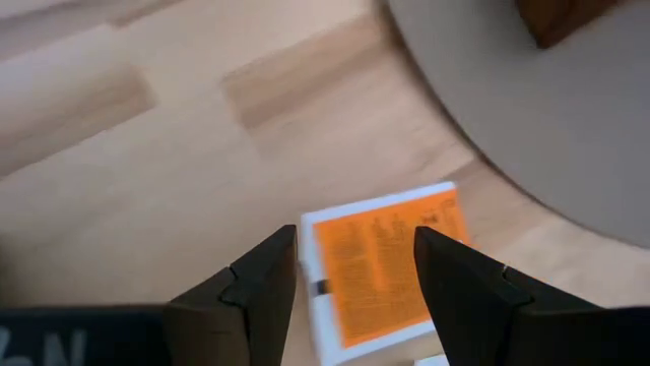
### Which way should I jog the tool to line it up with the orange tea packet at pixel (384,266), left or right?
right

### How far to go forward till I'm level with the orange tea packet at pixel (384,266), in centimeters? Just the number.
3.4

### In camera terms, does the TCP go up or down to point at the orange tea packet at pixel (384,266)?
down

